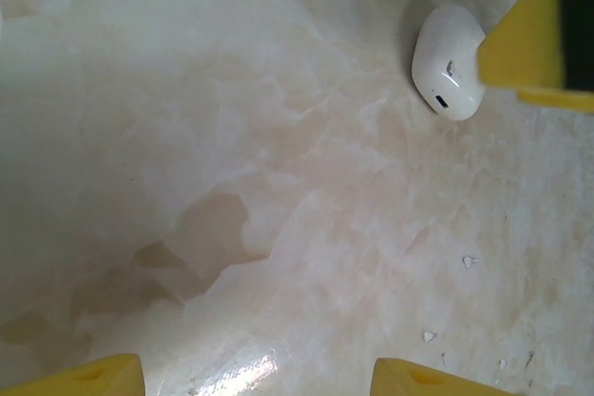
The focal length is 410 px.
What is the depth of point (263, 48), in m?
0.14
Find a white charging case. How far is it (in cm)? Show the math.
Position in the image: (444, 71)
Opposite edges: (447, 117), (449, 5)
Size in pixels = √((449 − 447)² + (117 − 5)²) = 112 px
Physical size ≈ 5.0 cm
Distance = focal length × physical size ÷ size in pixels = 410 × 5.0 ÷ 112 = 18.3 cm
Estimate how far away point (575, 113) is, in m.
0.32
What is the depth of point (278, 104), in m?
0.14
